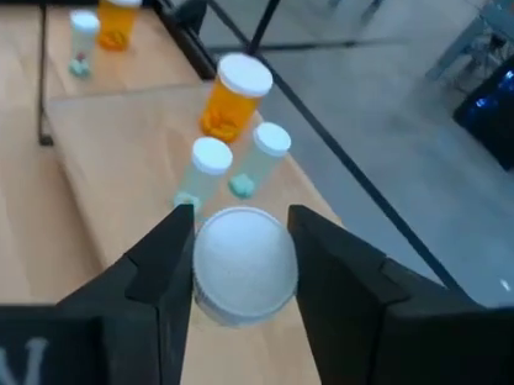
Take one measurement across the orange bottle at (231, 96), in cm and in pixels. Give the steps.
Real size ≈ 3.9 cm
Edge pixels: (212, 89), (257, 107)
Size in the image = √((257 - 212)² + (107 - 89)²) = 48 px
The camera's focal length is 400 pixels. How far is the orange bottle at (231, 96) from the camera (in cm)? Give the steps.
Distance = focal length · real size / size in the image = 400 · 3.9 / 48 = 32.5 cm
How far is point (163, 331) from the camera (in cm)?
6.1
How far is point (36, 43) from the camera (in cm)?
43.3
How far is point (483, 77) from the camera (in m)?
2.975
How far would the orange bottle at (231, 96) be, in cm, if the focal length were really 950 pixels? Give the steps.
Distance = focal length · real size / size in the image = 950 · 3.9 / 48 = 77.2 cm
